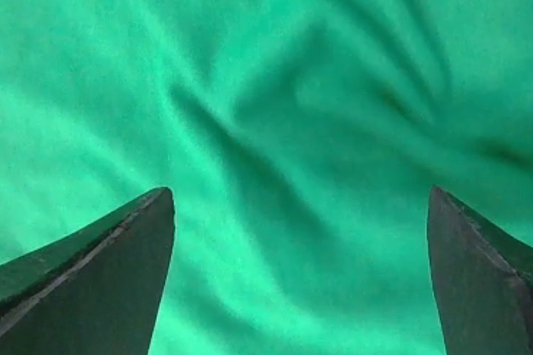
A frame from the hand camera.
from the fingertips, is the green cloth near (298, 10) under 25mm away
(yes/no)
No.

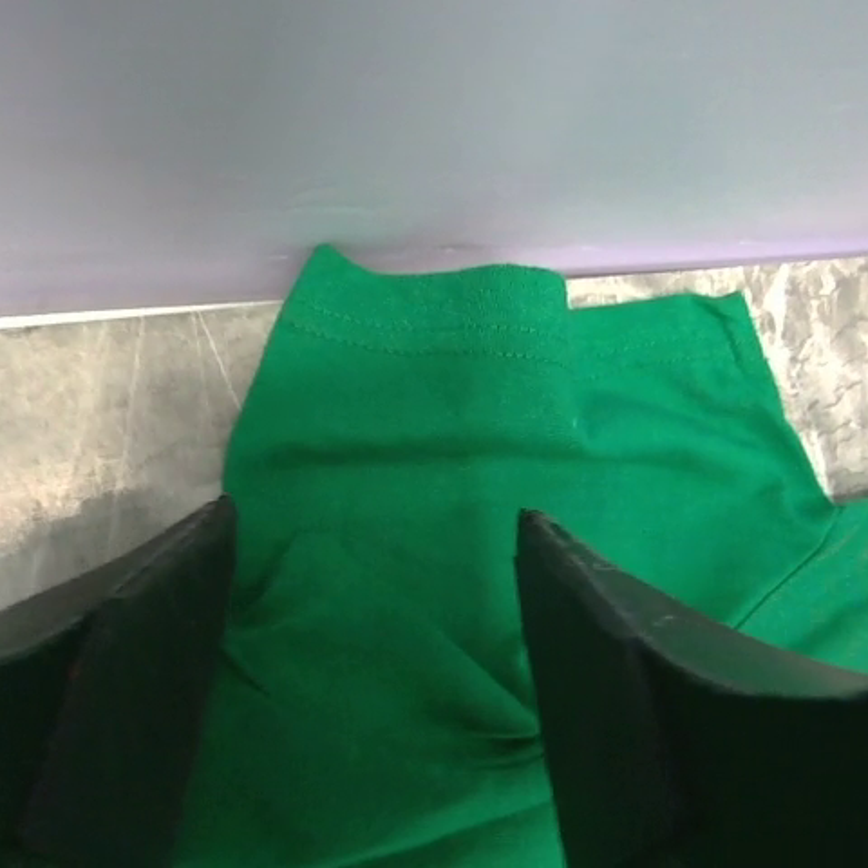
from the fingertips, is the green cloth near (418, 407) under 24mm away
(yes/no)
No.

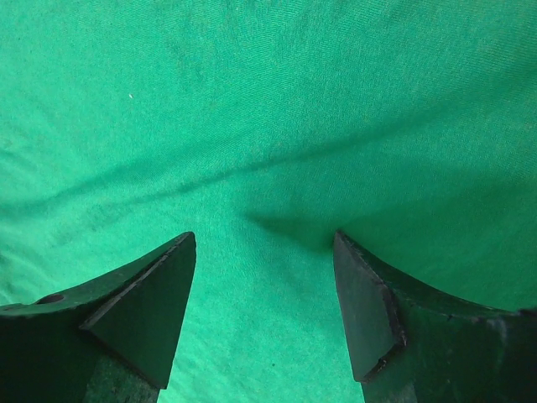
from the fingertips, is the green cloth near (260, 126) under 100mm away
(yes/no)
Yes.

